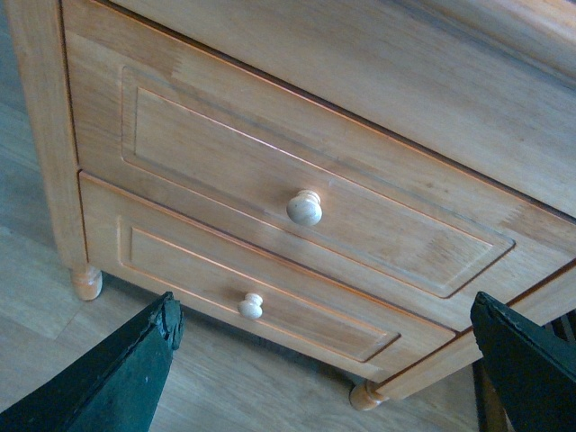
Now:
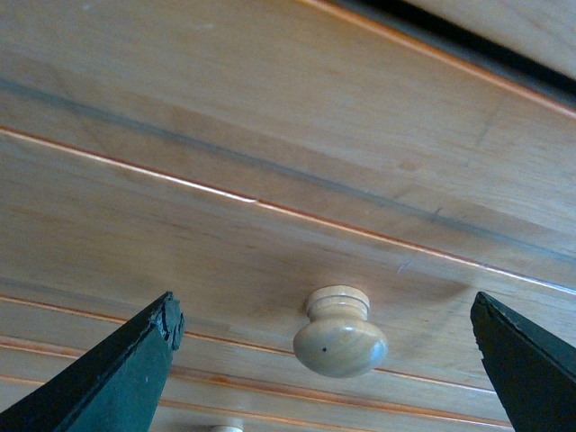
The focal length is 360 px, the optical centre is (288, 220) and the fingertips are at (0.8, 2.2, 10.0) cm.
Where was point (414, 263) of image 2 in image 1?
[334, 181]
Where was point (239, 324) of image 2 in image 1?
[268, 208]
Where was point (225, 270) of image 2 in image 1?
[265, 177]
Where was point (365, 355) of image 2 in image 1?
[311, 210]
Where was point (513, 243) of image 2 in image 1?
[367, 175]
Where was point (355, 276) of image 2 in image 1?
[313, 185]
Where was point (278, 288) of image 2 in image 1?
[285, 188]
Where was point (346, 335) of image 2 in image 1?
[304, 201]
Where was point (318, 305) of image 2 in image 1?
[298, 194]
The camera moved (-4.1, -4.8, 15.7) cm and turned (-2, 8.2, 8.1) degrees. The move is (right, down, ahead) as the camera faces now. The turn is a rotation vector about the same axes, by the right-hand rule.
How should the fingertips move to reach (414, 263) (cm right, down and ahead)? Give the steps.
In image 1: (334, 181)
Lens distortion: small
Without the rotation = (334, 181) rotated by (2, -8.2, -8.1) degrees = (276, 166)
Shift in x = 276 - 414 = -138 px
Pixels from centre = 276 - 288 = -12 px
Depth = (focal length × move right - pixels from centre × move ahead) / shift = (360 × (-4.1) - (-12) × 15.7) / (-138) = (-1476 - (-188.4)) / (-138) = -1287.6 / (-138) = 9.3 cm
Right of the camera = (x - centre x) × depth / focal length = (414 - 288) × 9.3 / 360 = 3.3 cm
Down from the camera = (y - centre y) × depth / focal length = (263 - 220) × 9.3 / 360 = 1.1 cm
From the fingertips = (right, down, depth) - fingertips = (3.3, 1.1, 9.3) - (0.8, 2.2, 10.0) = (2.5, -1.1, -0.7) cm
If I closed now, would that point be between the fingertips? maybe
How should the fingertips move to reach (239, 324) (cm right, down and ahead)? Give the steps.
In image 1: (268, 208)
Lens distortion: small
Without the rotation = (268, 208) rotated by (2, -8.2, -8.1) degrees = (213, 202)
Shift in y = 202 - 324 = -122 px
Pixels from centre = 202 - 220 = -18 px
Depth = (focal length × move down - pixels from centre × move ahead) / shift = (360 × (-4.8) - (-18) × 15.7) / (-122) = (-1728 - (-282.6)) / (-122) = -1445.4 / (-122) = 11.8 cm
Right of the camera = (x - centre x) × depth / focal length = (239 - 288) × 11.8 / 360 = -1.6 cm
Down from the camera = (y - centre y) × depth / focal length = (324 - 220) × 11.8 / 360 = 3.4 cm
From the fingertips = (right, down, depth) - fingertips = (-1.6, 3.4, 11.8) - (0.8, 2.2, 10.0) = (-2.4, 1.2, 1.8) cm
If I closed now, would that point be between the fingertips? no
